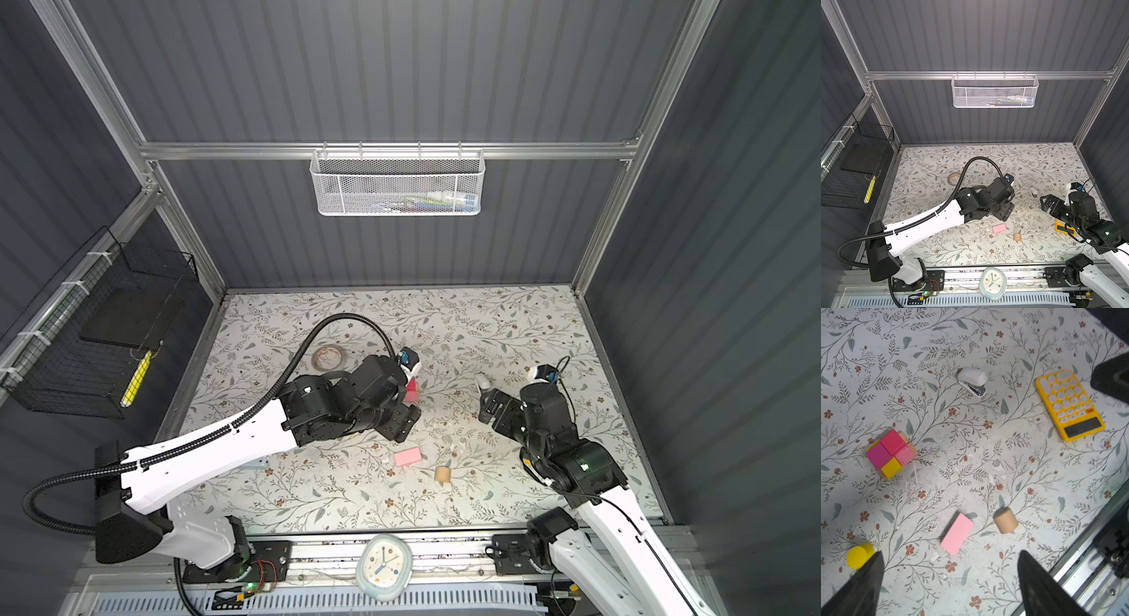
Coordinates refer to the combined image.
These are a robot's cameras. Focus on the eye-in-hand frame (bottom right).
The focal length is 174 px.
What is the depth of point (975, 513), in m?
0.31
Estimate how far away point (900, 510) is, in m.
0.31
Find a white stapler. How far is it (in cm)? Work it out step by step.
Pixel: (972, 380)
Endpoints: (961, 369), (985, 388)
Apparent size = sqrt((985 - 961)^2 + (388 - 369)^2) = 31 px
Actual size: about 5.8 cm
Distance = focal length * actual size / apparent size = 174 * 5.8 / 31 = 32.6 cm
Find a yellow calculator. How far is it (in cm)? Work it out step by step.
Pixel: (1070, 405)
Endpoints: (1052, 373), (1086, 435)
Apparent size = sqrt((1086 - 1052)^2 + (435 - 373)^2) = 71 px
Actual size: about 13.8 cm
Distance = focal length * actual size / apparent size = 174 * 13.8 / 71 = 33.8 cm
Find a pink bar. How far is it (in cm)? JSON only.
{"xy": [957, 534], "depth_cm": 28.9}
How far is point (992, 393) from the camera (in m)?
0.36
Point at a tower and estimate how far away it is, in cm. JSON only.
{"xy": [891, 453], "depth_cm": 28.3}
